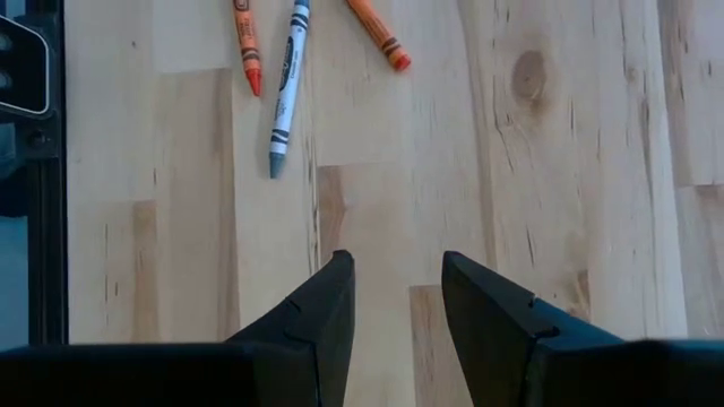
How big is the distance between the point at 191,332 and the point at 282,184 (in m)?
0.091

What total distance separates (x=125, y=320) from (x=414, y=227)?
0.530 feet

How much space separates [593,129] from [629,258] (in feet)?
0.217

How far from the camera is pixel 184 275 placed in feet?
0.633

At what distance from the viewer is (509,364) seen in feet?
0.217

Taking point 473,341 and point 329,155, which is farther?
point 329,155

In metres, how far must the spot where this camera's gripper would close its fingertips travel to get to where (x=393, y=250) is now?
0.078

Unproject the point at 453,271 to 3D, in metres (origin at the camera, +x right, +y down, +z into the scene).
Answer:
(0.021, 0.017, 0.093)

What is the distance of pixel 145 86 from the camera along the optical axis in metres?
0.199

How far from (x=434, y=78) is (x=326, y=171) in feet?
0.242

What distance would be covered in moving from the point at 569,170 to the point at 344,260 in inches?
5.53

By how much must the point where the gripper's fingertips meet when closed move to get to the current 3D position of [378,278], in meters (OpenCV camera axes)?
(-0.006, 0.020, 0.077)

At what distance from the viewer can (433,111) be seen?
7.42 inches

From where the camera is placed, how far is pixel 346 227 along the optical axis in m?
0.189

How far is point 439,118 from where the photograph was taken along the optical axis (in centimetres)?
18.8

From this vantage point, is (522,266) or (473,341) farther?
(522,266)

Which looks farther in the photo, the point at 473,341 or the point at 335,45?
the point at 335,45

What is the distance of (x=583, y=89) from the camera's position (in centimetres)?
18.4

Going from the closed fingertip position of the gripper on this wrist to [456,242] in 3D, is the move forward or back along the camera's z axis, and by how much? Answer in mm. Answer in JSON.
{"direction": "forward", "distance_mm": 76}

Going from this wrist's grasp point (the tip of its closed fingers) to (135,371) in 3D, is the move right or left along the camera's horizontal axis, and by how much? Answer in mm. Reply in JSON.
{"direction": "left", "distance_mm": 33}

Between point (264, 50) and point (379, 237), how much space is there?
4.61 inches

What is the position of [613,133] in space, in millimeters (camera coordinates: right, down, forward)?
(122, -35, 182)

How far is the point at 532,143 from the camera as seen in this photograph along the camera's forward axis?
18.5 cm

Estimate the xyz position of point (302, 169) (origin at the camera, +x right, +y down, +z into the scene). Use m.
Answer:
(-0.035, -0.018, 0.191)

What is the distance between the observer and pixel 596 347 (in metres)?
0.053
